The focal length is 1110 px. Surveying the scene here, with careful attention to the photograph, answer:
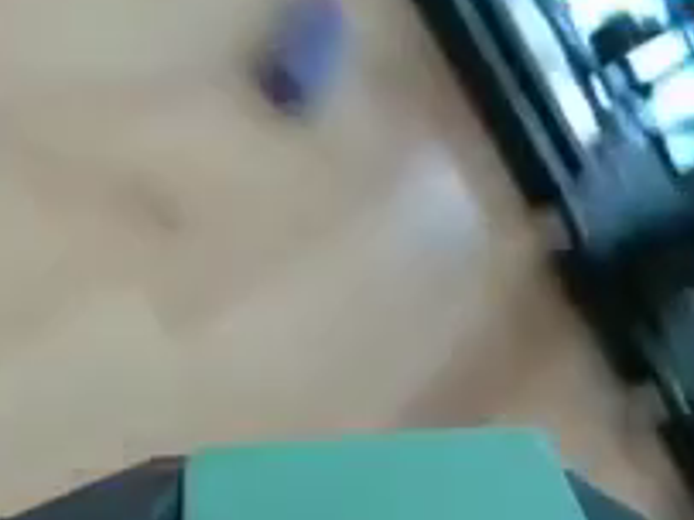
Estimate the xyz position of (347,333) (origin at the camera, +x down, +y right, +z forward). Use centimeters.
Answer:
(2.8, -0.1, 41.6)

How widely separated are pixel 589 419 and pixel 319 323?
211mm

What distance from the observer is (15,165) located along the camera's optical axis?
31.3 centimetres

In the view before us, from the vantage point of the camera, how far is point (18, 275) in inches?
11.60

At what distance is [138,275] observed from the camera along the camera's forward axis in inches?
13.16

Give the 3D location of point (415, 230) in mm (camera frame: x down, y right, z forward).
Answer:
(-12, 29, 497)

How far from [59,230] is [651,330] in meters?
0.40

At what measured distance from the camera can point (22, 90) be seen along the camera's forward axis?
12.97 inches

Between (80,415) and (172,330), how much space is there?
0.05 metres

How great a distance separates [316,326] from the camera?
15.77 inches

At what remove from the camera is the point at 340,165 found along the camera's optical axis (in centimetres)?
46.8

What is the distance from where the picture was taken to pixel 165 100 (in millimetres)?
387

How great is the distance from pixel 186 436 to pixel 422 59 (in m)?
0.32

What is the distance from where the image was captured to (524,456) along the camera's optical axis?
0.10 m

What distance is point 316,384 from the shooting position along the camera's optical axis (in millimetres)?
385

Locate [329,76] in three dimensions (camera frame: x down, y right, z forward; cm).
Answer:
(-8.0, -0.9, 49.5)

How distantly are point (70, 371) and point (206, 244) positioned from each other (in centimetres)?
8.8
